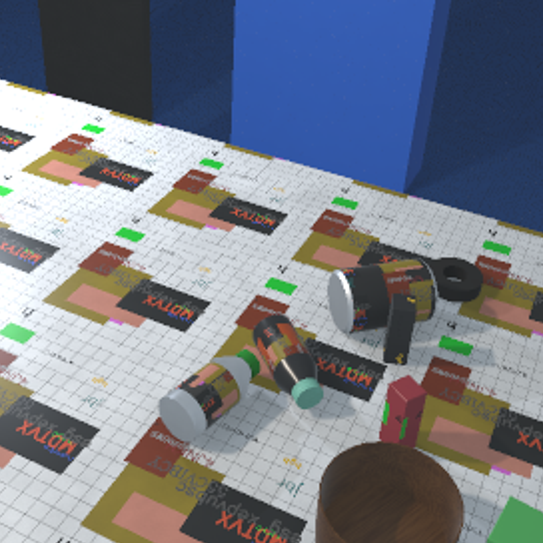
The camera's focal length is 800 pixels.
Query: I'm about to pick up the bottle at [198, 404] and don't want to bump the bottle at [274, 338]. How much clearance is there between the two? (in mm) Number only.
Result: 11
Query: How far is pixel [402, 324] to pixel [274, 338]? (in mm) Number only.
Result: 138
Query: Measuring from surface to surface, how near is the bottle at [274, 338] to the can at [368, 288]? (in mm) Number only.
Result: 58
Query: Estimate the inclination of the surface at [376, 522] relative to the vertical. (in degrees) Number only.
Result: 90
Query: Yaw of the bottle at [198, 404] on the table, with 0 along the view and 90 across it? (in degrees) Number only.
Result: 37
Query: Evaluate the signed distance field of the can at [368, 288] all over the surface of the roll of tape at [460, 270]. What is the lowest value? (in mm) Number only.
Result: 32
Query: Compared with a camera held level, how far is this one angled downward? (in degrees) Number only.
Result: 37
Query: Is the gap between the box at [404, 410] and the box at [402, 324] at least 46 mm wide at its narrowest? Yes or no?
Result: yes
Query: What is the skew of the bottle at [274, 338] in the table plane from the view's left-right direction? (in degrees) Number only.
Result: 68
